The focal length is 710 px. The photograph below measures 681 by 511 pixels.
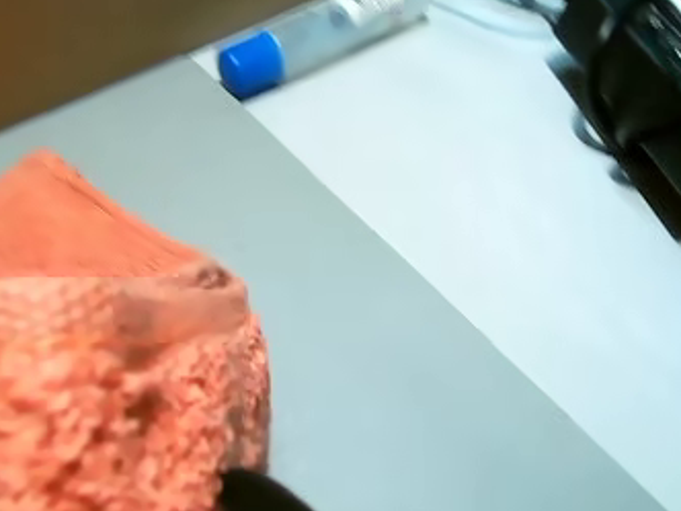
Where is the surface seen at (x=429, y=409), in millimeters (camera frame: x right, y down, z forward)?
(33, 58, 268)

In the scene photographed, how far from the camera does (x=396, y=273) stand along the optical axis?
12.08 inches

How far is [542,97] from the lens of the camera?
1.274 feet

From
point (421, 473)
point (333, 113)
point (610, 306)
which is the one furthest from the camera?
point (333, 113)

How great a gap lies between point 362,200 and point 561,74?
143mm

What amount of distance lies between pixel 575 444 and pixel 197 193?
190 mm

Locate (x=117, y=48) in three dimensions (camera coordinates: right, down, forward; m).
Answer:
(-0.115, -0.107, 0.361)

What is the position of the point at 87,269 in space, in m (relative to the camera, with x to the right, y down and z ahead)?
(-0.107, 0.006, 0.290)

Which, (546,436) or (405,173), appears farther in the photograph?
(405,173)

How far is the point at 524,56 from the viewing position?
0.409 m

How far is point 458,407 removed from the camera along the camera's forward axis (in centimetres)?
27.0

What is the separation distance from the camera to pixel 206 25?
389 mm

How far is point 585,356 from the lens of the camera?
291 millimetres

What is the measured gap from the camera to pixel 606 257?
0.323m

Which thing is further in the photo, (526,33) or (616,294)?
(526,33)

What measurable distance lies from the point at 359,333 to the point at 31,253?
0.143m

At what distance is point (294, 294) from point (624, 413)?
13.2 cm

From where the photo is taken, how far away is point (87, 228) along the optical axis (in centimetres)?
30.5

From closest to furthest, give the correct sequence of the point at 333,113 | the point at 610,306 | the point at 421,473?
1. the point at 421,473
2. the point at 610,306
3. the point at 333,113

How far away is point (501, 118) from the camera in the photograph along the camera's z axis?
1.234ft

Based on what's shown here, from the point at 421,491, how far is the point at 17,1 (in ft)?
0.878

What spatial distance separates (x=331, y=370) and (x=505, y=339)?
0.234 ft

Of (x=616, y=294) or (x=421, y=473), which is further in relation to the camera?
(x=616, y=294)
